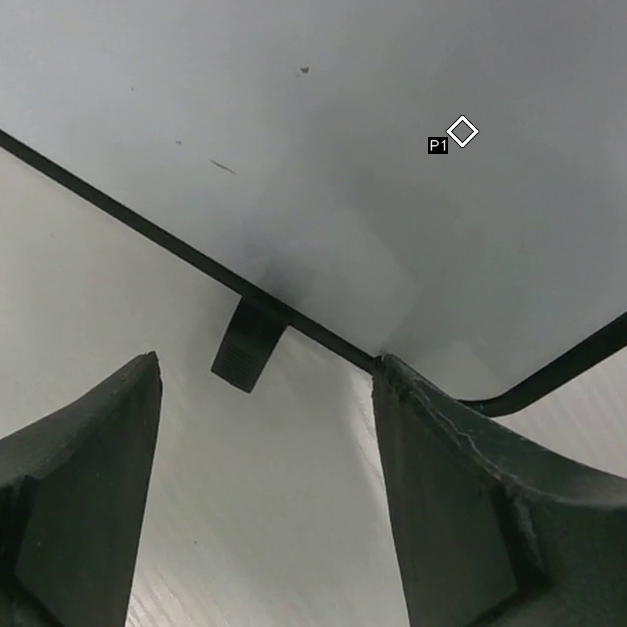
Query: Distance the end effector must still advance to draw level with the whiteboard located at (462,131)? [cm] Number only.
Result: 0.9
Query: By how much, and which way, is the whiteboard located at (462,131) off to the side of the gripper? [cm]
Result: right by 3.6
